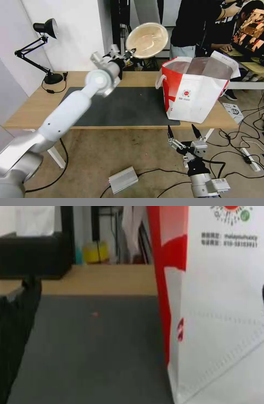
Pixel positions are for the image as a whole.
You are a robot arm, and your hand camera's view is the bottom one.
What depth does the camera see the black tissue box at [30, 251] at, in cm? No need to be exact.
78 centimeters.

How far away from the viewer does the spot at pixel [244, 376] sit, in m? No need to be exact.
0.31 meters.

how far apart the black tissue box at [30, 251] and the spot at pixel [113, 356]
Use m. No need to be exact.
0.46 meters.

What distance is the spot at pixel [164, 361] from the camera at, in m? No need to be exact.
0.44 meters.

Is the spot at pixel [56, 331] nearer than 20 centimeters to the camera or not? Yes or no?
No.

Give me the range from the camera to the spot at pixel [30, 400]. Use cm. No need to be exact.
37 centimeters.

